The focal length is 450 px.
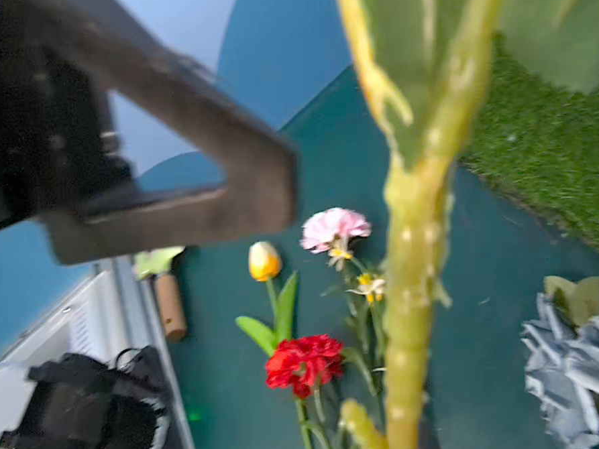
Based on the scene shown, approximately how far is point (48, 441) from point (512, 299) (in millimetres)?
418

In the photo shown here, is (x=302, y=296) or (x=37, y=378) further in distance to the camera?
(x=302, y=296)

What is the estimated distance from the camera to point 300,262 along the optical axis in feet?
1.81

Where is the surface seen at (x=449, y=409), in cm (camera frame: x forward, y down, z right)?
(37.3, 14.7, 13.0)

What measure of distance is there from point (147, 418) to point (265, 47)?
0.47m

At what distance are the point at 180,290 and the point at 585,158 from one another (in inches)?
20.35

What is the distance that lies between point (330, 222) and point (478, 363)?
0.21m

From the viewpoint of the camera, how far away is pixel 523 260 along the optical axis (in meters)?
0.39

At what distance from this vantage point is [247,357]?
527 millimetres

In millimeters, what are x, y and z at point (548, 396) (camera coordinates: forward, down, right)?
(296, 114, 177)

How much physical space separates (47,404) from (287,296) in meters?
0.23

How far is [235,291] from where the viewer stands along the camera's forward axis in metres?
0.59

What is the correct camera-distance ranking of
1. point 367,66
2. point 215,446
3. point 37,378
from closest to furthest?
point 367,66
point 37,378
point 215,446

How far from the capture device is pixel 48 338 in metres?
0.74

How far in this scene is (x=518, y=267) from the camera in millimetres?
394

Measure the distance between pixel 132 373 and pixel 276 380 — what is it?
0.21 m

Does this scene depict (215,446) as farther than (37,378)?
Yes

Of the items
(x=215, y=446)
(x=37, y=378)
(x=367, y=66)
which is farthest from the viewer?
(x=215, y=446)

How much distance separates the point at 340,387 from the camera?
44.1 centimetres

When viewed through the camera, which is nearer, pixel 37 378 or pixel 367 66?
pixel 367 66

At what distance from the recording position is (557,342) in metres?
0.30

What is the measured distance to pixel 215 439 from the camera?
1.634ft

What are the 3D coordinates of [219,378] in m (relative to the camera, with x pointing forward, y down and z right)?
(0.534, 0.159, -0.082)
